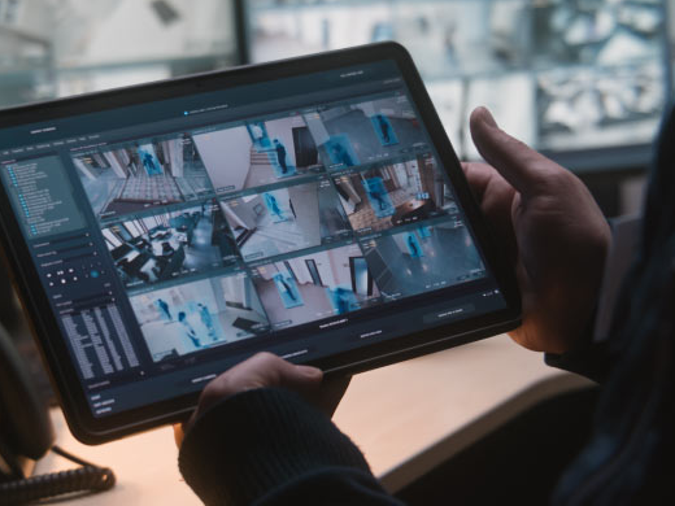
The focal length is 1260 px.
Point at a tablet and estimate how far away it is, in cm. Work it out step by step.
Location: (234, 230)
Endpoints: (0, 241), (479, 214)
Apparent size = sqrt((479 - 0)**2 + (241 - 214)**2) = 480 px
True size ~ 25.0 cm
Depth = focal length * true size / apparent size = 1260 * 25.0 / 480 = 65.6 cm
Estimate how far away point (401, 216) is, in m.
0.69
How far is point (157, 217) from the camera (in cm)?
64.6
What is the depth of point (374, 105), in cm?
70.1
